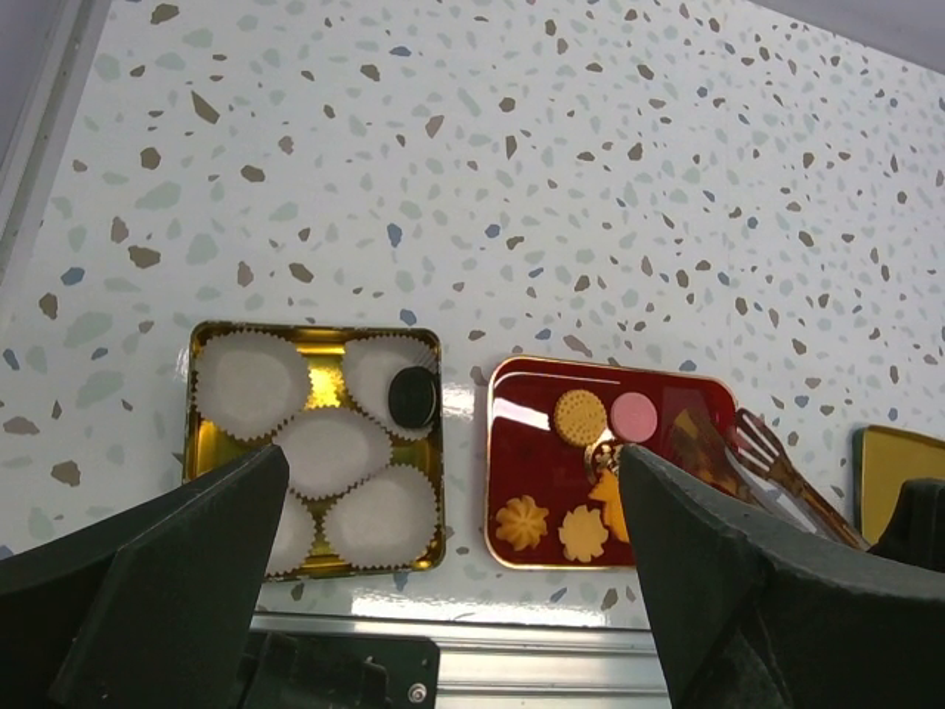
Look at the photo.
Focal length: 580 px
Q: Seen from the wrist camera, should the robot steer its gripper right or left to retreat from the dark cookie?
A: right
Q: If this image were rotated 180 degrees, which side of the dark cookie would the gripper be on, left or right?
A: left
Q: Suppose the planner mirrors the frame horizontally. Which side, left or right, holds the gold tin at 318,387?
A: right
